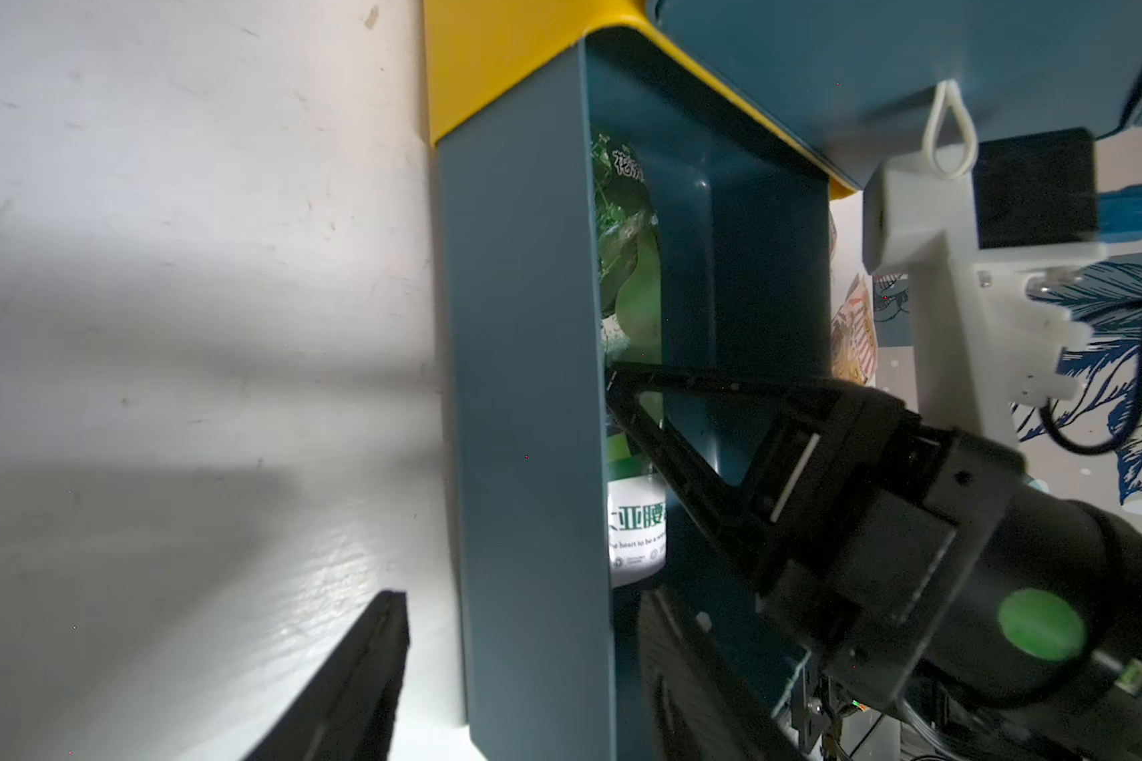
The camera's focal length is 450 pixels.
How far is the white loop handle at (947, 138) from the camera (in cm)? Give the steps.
True span ≈ 2.0 cm
Opposite edges: (934, 97), (960, 176)
Span in pixels = √((960 - 934)² + (176 - 97)²) = 83 px
Depth = focal length × true span / span in pixels = 450 × 2.0 / 83 = 10.8 cm
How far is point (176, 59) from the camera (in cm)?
9.7
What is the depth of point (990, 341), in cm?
11.3
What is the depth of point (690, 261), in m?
0.237
